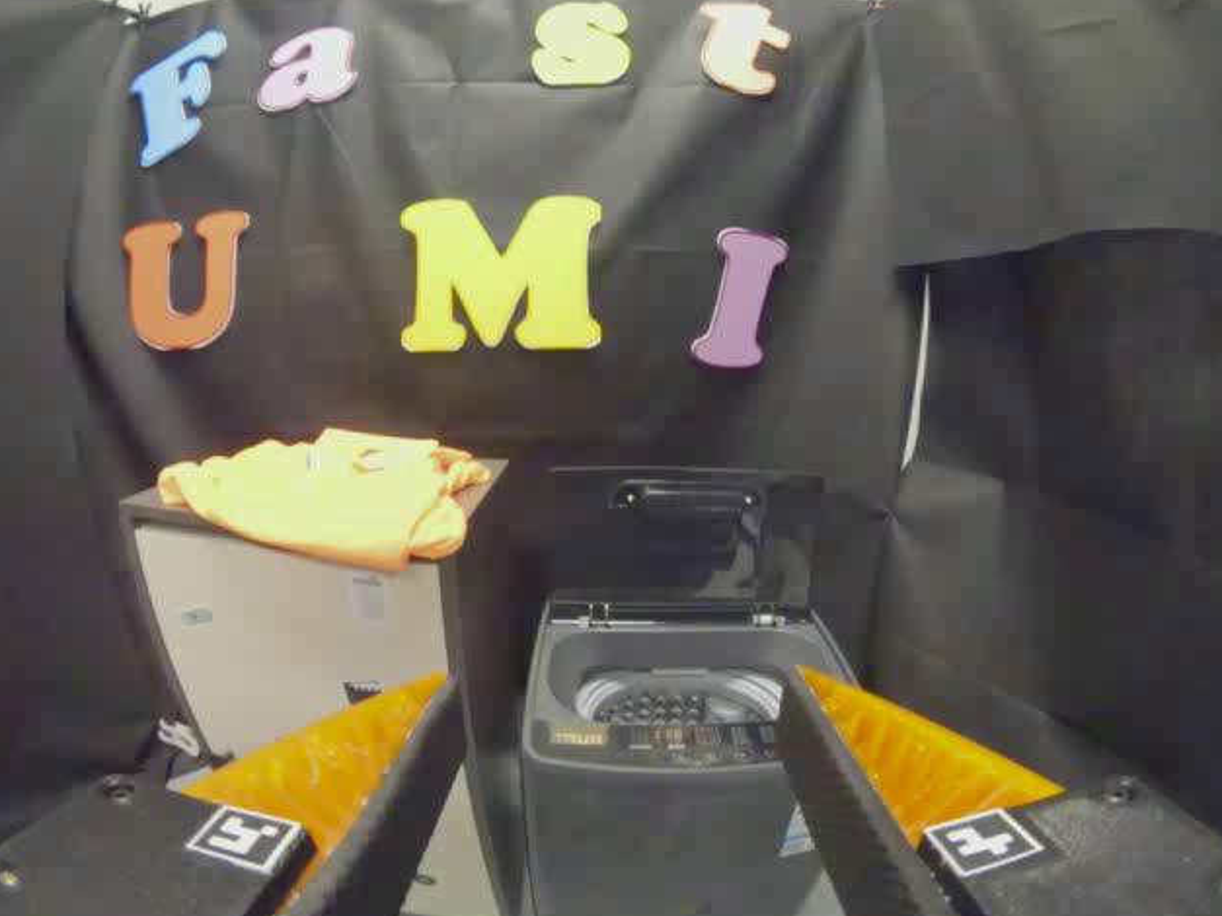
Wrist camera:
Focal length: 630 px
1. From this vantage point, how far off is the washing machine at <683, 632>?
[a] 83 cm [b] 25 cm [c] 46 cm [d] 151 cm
a
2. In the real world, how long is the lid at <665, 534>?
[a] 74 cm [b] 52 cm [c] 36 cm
c
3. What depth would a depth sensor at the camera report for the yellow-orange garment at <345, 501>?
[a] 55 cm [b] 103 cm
a
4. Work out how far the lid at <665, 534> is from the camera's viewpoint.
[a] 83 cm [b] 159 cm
a
